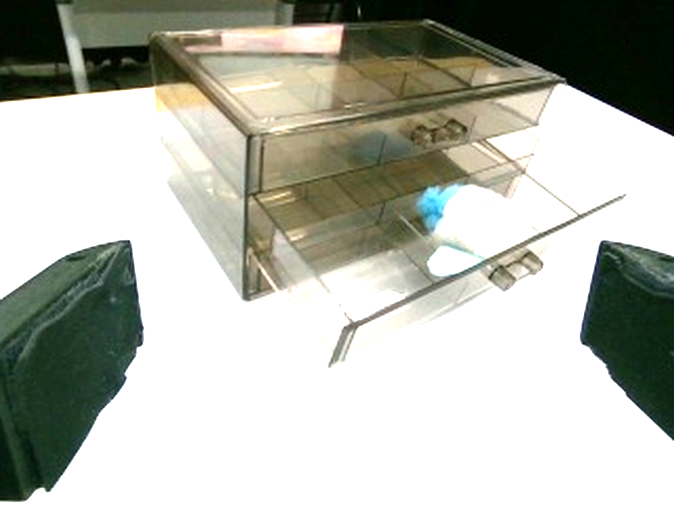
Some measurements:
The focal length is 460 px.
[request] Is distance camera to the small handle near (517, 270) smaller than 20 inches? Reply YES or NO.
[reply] YES
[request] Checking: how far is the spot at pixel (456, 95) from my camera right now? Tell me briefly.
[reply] Maybe 10.1 inches.
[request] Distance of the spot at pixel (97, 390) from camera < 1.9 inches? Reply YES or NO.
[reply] NO
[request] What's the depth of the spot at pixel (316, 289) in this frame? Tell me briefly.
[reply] Around 7.5 inches.
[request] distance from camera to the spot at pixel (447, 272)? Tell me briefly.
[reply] Looks like 8.6 inches.
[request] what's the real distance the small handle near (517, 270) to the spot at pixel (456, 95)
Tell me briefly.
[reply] Approximately 4.0 inches.
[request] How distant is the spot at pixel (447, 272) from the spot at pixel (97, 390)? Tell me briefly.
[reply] Estimated: 6.7 inches.
